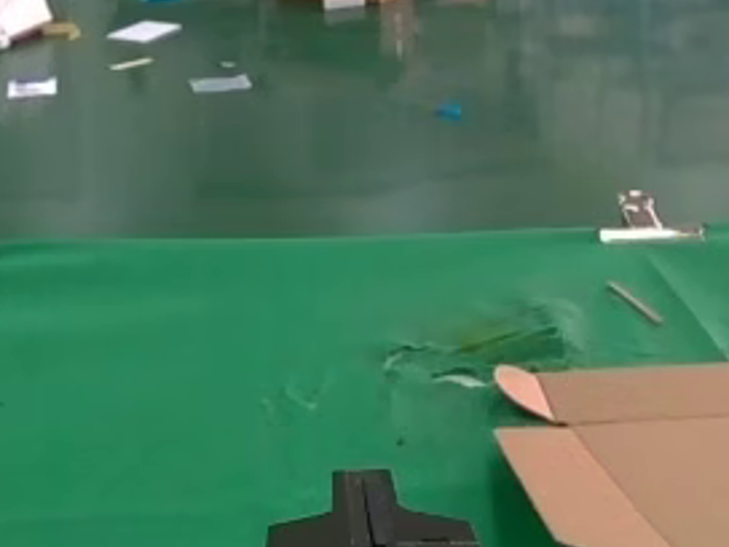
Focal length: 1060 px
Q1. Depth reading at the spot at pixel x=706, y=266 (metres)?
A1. 0.80 m from the camera.

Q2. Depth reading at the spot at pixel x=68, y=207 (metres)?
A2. 2.59 m from the camera.

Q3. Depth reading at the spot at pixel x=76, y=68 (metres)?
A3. 3.47 m from the camera.

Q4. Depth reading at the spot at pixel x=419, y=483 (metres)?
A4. 0.56 m from the camera.

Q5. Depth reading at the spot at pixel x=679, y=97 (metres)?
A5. 3.18 m from the camera.

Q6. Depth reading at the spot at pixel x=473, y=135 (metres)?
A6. 2.96 m from the camera.

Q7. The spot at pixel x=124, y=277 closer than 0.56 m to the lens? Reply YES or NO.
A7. NO

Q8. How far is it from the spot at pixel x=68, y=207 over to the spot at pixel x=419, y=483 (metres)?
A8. ~2.19 m

